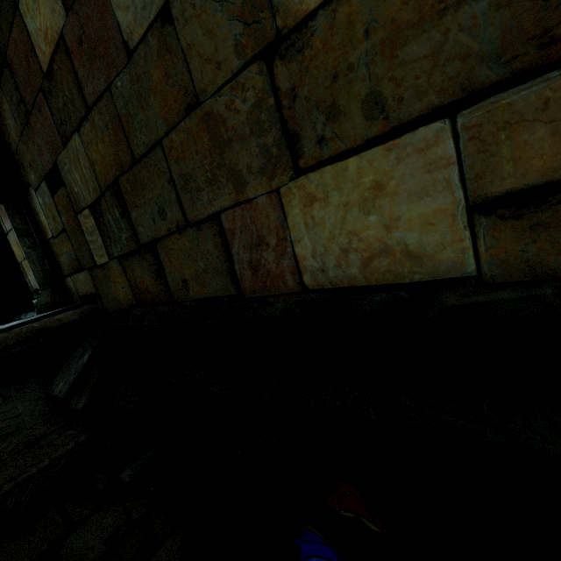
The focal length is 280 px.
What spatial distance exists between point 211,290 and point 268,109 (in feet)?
2.66

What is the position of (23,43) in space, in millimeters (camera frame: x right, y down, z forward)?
(-1582, -1458, 1725)

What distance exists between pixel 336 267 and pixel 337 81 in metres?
0.52

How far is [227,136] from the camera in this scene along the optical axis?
1021 millimetres

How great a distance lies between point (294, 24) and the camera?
770mm

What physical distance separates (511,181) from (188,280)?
1.30m

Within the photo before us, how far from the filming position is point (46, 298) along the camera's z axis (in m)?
2.61

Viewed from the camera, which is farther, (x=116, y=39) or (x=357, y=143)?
(x=116, y=39)

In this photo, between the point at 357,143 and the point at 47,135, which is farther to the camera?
the point at 47,135

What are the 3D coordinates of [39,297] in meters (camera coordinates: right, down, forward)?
(-2.26, 0.16, 2.64)

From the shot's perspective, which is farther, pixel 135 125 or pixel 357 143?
pixel 135 125

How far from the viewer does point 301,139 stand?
858 millimetres

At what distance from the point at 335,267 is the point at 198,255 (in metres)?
0.71

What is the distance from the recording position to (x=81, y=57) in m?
1.41

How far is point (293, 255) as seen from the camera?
1.01m

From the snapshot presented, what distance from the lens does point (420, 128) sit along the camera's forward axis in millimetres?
675

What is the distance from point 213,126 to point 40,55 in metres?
1.50

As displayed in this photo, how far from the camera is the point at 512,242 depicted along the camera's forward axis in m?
0.64

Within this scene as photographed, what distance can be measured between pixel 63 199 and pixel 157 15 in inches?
63.3

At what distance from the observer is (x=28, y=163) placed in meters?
2.29

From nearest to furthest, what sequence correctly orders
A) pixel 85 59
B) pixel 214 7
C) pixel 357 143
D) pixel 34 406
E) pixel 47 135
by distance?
pixel 357 143, pixel 214 7, pixel 85 59, pixel 47 135, pixel 34 406

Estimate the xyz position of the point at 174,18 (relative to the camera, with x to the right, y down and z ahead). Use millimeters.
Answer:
(-377, -934, 1001)

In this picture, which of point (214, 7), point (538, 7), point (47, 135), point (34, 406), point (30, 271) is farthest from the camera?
point (30, 271)
